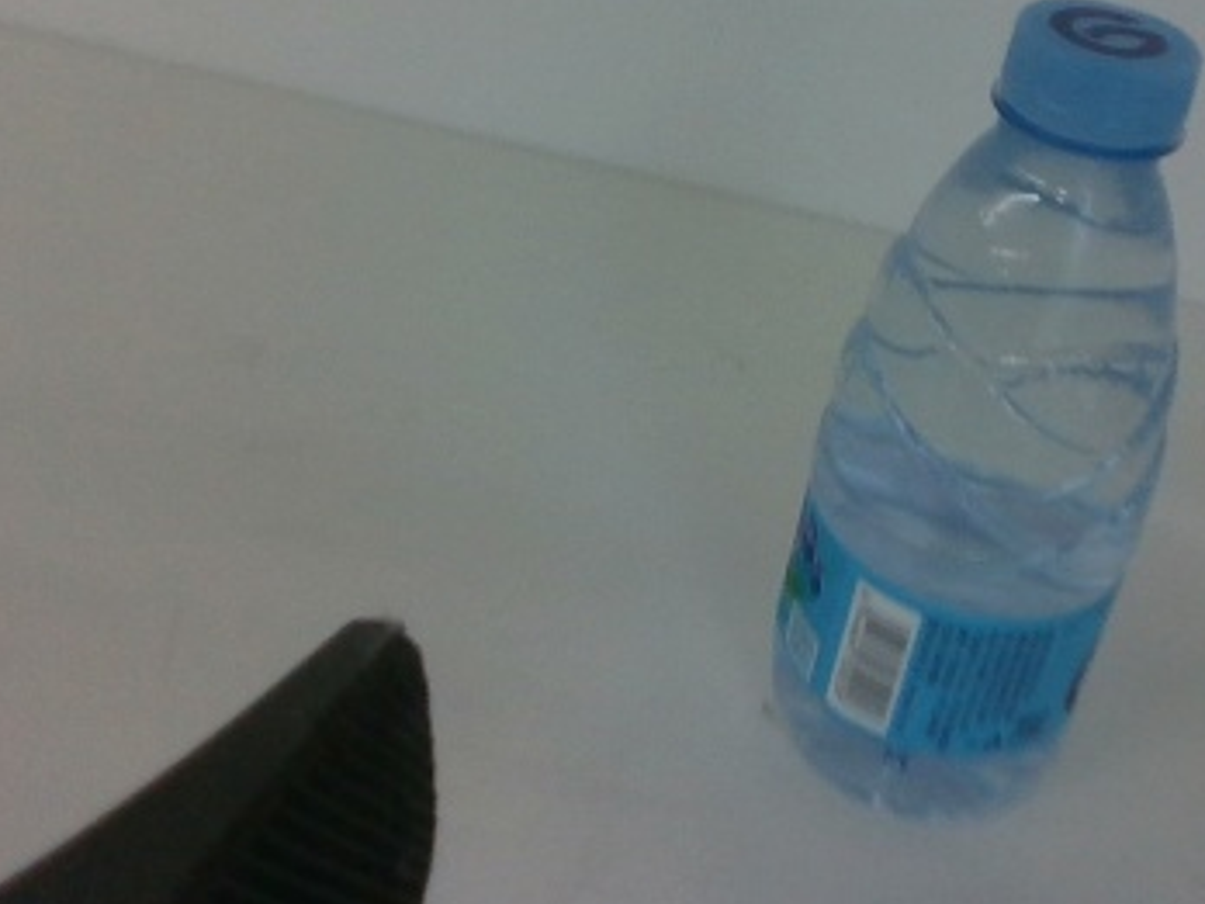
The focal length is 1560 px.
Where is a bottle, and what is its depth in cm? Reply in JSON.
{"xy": [995, 417], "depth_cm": 26.7}
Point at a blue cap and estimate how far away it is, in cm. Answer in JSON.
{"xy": [1102, 67], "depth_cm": 23.9}
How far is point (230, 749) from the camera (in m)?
0.094
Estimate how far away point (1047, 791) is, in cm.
33.6
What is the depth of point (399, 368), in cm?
42.6
